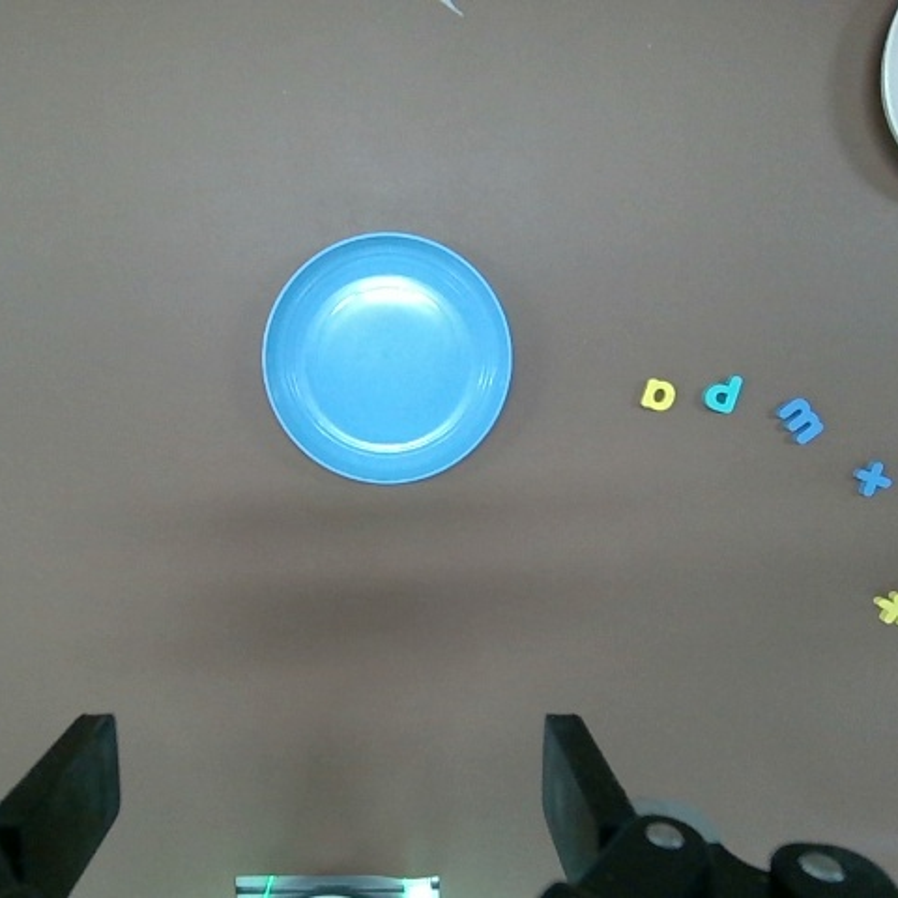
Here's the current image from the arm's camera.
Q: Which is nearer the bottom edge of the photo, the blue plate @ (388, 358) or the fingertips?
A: The fingertips.
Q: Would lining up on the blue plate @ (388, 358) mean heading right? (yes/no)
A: Yes.
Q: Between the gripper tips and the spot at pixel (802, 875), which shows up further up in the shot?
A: The gripper tips.
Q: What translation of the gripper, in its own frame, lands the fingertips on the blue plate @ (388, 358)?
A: Right 1.8 centimeters, up 10.5 centimeters and forward 43.5 centimeters.
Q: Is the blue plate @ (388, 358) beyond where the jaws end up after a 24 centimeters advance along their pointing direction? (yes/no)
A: Yes.
